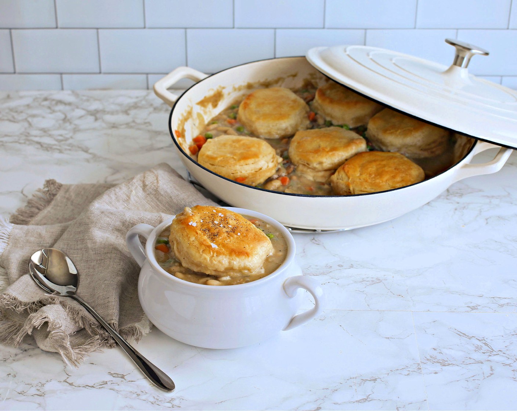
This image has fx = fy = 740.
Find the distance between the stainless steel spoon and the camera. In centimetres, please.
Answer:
60.1 centimetres
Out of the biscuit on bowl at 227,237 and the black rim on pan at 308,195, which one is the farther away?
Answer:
the black rim on pan
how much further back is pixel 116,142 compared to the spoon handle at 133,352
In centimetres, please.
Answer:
32.7 centimetres
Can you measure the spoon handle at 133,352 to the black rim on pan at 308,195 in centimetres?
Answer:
20.3 centimetres
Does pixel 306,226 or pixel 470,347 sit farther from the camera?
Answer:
pixel 306,226
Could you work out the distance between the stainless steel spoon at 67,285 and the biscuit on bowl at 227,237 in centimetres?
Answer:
14.8 centimetres
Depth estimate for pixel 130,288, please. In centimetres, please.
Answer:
61.2 centimetres
